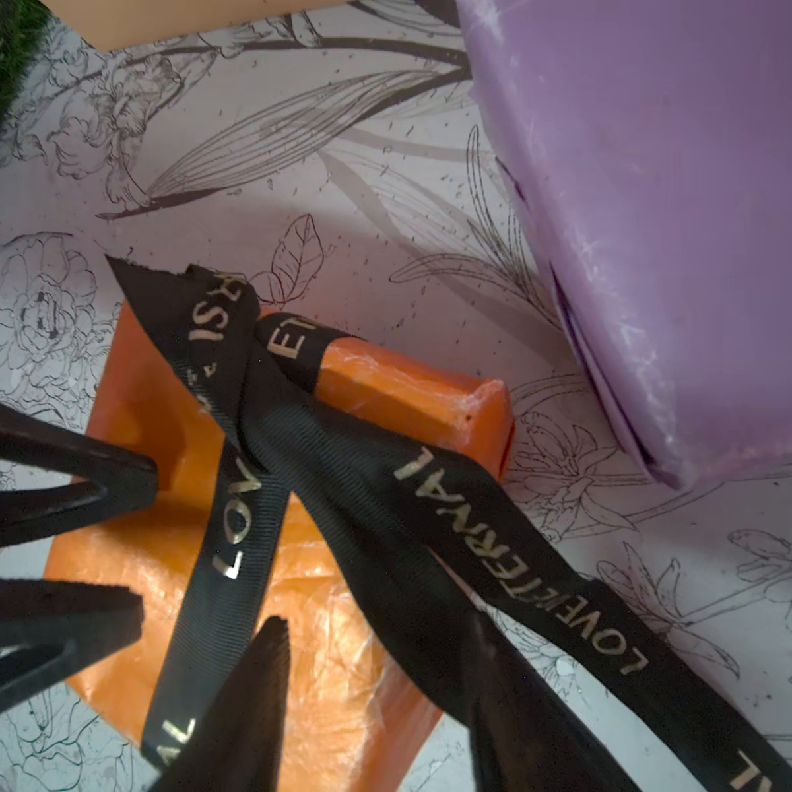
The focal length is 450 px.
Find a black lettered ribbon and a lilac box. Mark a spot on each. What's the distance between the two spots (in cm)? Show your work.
Black lettered ribbon: at (400, 499), depth: about 10.3 cm
Lilac box: at (761, 163), depth: about 9.1 cm
Gap across the image: about 9.9 cm
Depth gap = 10.3 - 9.1 = 1.2 cm
Straight-line distance = sqrt(gap across the image^2 + depth gap^2) = sqrt(9.9^2 + 1.2^2) = 10.0 cm
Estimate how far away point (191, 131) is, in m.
0.259
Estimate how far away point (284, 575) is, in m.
0.123
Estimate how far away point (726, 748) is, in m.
0.144
